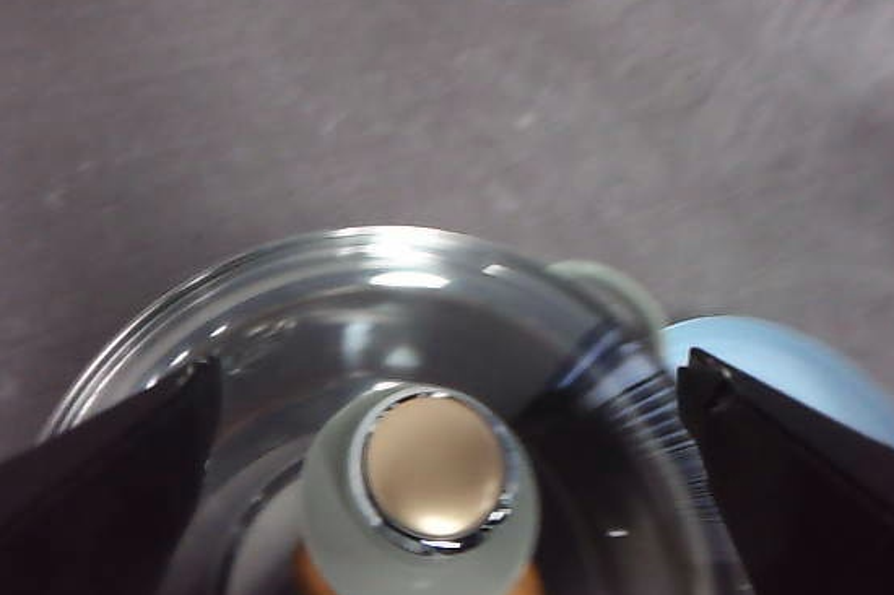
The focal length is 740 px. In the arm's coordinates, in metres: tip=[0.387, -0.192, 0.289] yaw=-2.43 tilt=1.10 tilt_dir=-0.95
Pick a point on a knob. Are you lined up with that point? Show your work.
Knob: at (421, 488)
Going straight down, the gripper lands at: (397, 541)
Gap right in the image ~ 0.005 m
Gap up in the image ~ 0.012 m
Image right, in the arm's axes = (cos(yaw), sin(yaw)) = (cos(-2.43), sin(-2.43)) = (-0.757, -0.653)
Image up, in the arm's axes = (-sin(yaw), cos(yaw)) = (0.653, -0.757)
Move = gap right * image right + gap up * image up = 0.005 * (-0.757, -0.653) + 0.012 * (0.653, -0.757) = (0.004, -0.012) m
Goal = tip + move = (0.387, -0.192) + (0.004, -0.012) = (0.391, -0.204) m
Distance to move = sqrt(0.004**2 + (-0.012)**2) = 0.013 m
Lined up (within 0.02 m)? 0.013 < 0.02, so yes
